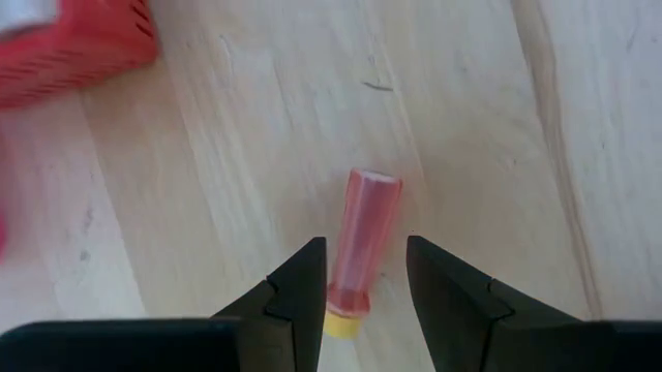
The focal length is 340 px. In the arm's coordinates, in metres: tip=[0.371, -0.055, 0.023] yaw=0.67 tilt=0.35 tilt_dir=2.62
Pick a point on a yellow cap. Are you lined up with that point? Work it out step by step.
Yellow cap: pixel (341, 326)
Where the gripper would land: (366, 239)
Gap right in the picture ≈ -0.010 m
Gap up in the picture ≈ -0.033 m
Picture right, in the arm's axes = (cos(yaw), sin(yaw)) = (cos(0.67), sin(0.67)) = (0.784, 0.621)
Picture up, in the arm's axes = (-sin(yaw), cos(yaw)) = (-0.621, 0.784)
Move = gap right · picture right + gap up · picture up = -0.010 · (0.784, 0.621) + (-0.033) · (-0.621, 0.784) = (0.013, -0.032) m
New position = tip + move = (0.371, -0.055) + (0.013, -0.032) = (0.384, -0.087) m
Length of the move = √(0.013² + (-0.032)²) = 0.035 m
Lined up (within 0.02 m)? 0.035 ≥ 0.02, so no
